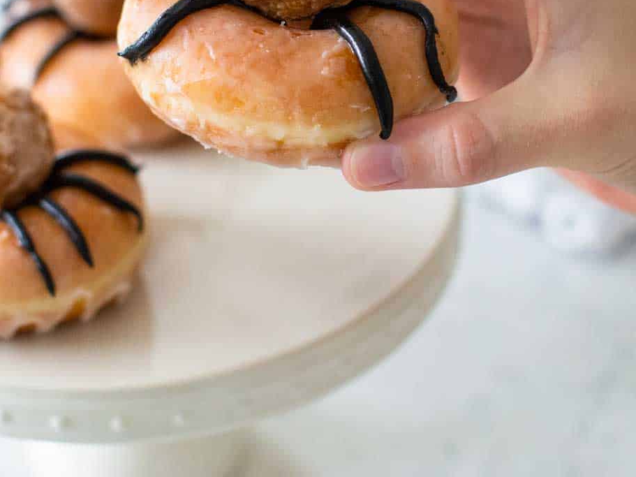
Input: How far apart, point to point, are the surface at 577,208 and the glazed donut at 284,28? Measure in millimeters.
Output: 247
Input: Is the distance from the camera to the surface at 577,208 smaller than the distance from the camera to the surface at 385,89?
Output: nope
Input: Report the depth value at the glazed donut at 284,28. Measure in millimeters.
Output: 382
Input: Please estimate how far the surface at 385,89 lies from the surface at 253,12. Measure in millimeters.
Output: 39
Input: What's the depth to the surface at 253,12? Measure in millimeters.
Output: 388
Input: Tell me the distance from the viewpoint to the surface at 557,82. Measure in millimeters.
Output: 383
